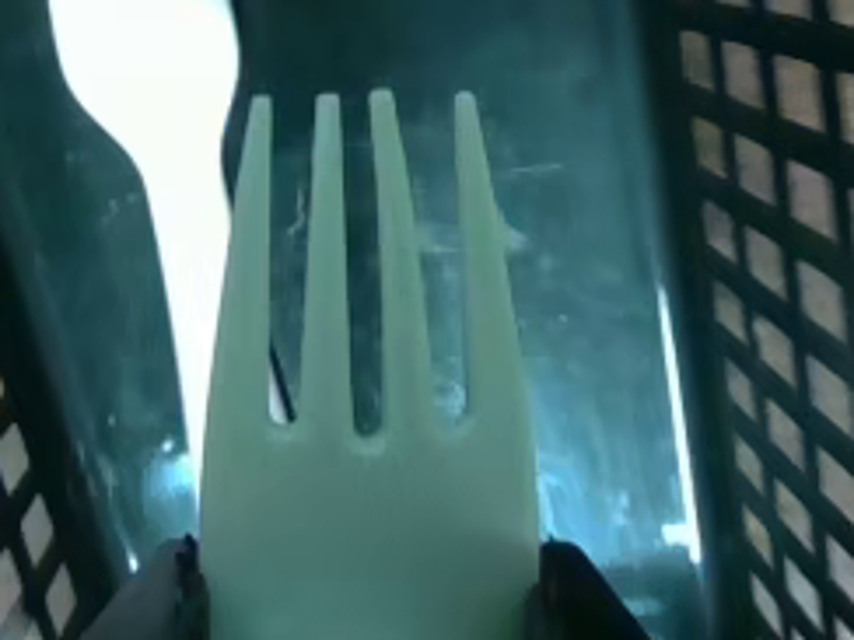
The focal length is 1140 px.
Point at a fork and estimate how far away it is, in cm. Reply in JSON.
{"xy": [369, 529], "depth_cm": 8.9}
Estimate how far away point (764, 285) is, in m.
0.145
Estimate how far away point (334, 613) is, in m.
0.088
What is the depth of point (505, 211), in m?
0.179
